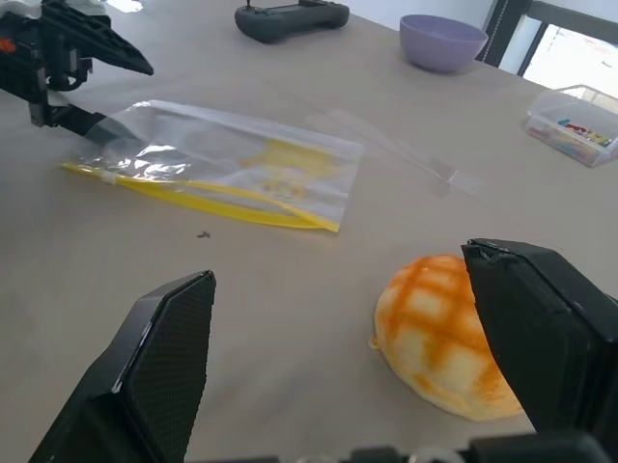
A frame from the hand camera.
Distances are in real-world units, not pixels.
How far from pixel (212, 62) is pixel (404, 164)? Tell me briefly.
The distance of pixel (404, 164) from pixel (212, 62) is about 281 mm.
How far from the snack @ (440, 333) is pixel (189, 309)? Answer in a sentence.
The distance of pixel (189, 309) from the snack @ (440, 333) is about 138 mm.
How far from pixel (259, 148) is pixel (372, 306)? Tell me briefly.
The distance of pixel (372, 306) from pixel (259, 148) is about 184 mm.
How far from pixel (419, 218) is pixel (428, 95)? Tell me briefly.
The distance of pixel (428, 95) from pixel (419, 218) is about 253 mm.
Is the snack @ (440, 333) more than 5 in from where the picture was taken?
yes
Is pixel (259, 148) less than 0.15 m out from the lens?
no
